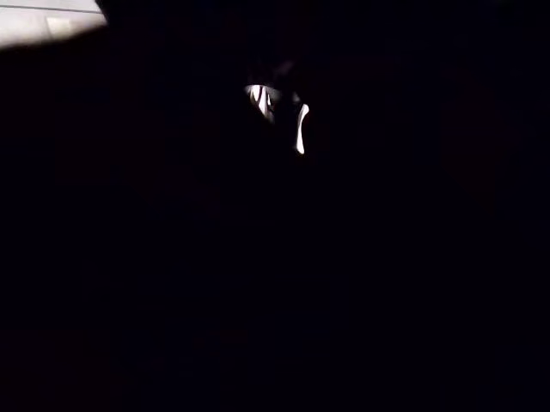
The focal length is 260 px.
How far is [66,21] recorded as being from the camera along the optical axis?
77mm

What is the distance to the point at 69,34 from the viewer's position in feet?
0.178

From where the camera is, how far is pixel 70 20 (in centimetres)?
7.7

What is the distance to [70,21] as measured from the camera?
0.076m

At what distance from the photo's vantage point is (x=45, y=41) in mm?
53

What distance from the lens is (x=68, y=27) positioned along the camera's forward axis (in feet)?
0.217
